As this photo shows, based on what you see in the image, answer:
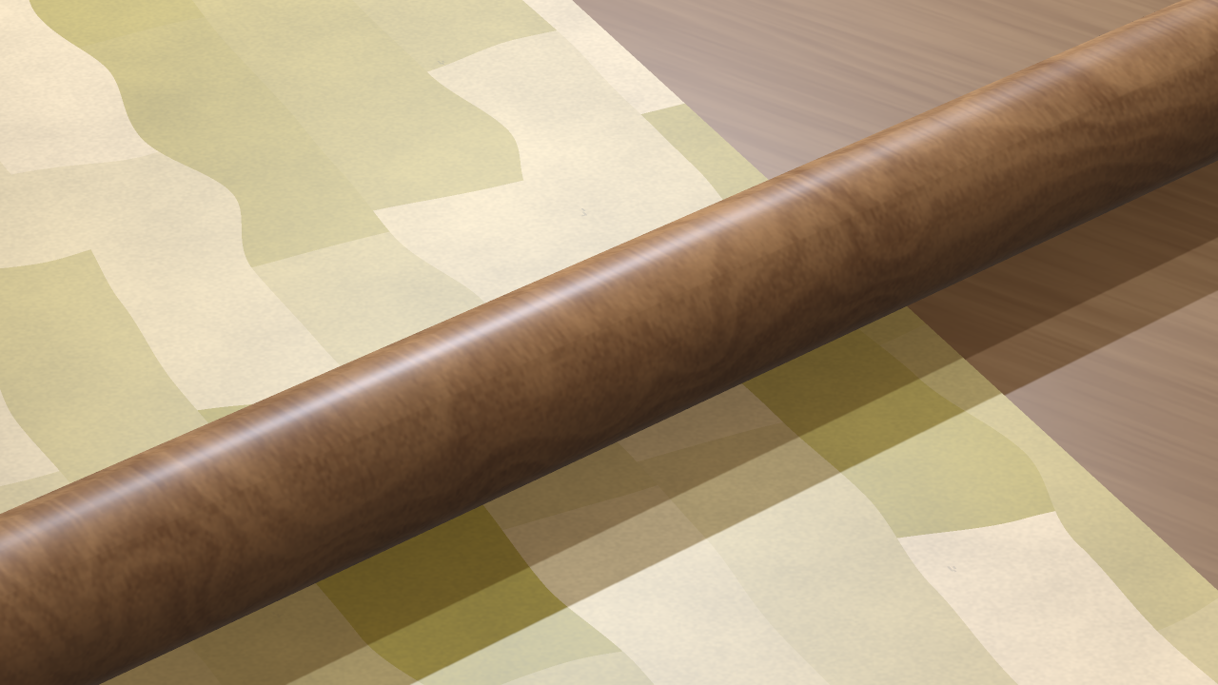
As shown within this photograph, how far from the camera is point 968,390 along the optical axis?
62.4 centimetres

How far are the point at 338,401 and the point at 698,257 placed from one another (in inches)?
2.45

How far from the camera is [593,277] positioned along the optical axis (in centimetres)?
60.1

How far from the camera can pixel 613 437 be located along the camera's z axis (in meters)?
0.601

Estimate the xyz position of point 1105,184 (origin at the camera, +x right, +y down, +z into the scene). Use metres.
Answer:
(0.074, -0.024, 0.651)

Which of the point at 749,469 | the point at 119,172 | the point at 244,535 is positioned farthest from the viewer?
the point at 119,172

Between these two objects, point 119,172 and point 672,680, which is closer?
point 672,680

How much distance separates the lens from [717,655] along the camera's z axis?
22.35 inches

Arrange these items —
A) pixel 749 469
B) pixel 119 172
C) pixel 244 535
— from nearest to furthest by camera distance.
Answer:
pixel 244 535 < pixel 749 469 < pixel 119 172

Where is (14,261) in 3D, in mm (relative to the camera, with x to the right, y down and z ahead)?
(-89, -12, 656)

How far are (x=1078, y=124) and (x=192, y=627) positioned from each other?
166 millimetres

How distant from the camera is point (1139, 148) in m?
0.654

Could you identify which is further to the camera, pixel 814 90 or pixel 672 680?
pixel 814 90

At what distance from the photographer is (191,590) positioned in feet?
1.818

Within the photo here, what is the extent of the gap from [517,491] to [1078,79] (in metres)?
0.114

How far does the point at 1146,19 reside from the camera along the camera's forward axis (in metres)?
0.671

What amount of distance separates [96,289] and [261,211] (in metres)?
0.033

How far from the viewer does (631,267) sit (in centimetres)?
60.3

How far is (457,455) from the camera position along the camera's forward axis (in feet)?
1.898

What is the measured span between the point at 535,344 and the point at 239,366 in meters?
0.060

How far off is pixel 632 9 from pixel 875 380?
0.124m

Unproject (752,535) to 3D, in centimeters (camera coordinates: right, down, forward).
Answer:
(1.9, 2.6, 59.2)

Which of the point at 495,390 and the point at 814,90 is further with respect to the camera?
the point at 814,90
